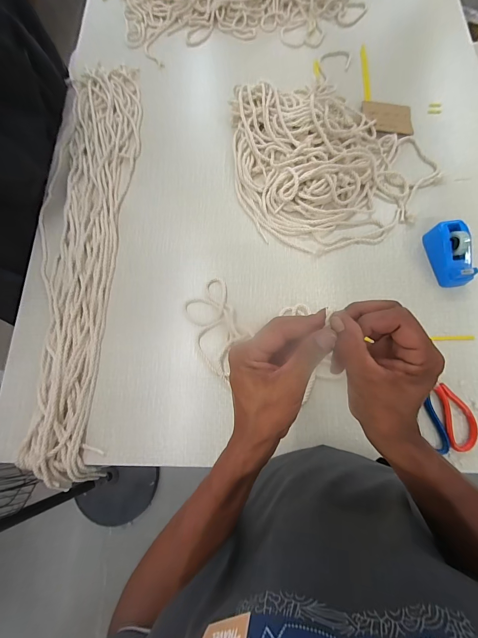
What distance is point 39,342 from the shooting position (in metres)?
0.54

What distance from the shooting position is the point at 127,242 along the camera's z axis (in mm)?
601

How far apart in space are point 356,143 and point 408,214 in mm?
194

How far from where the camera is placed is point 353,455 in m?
0.39

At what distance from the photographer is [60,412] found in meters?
0.49

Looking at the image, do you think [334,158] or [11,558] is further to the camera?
[11,558]

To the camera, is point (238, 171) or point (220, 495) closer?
point (220, 495)

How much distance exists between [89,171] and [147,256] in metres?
0.24

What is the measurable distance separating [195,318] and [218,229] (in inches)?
7.75

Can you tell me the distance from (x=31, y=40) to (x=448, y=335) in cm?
99.5

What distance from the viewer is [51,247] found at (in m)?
0.60

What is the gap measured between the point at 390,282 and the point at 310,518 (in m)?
0.46

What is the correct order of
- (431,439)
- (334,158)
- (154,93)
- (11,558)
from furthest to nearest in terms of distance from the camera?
(11,558)
(154,93)
(334,158)
(431,439)

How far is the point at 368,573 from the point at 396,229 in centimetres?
57.8

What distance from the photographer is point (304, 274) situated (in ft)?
1.88

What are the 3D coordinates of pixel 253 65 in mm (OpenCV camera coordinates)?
(36, -629, 720)

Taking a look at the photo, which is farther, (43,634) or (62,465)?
(43,634)

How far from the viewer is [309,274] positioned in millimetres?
573

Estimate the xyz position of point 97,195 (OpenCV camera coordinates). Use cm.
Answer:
(-30.2, -26.4, 61.9)

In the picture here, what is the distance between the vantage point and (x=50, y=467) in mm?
479

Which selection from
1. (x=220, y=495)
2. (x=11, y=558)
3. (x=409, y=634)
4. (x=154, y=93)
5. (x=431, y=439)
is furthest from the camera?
(x=11, y=558)

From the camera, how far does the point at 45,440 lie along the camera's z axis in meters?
0.48

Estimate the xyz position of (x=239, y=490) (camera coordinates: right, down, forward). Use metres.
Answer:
(0.000, 0.154, 0.261)
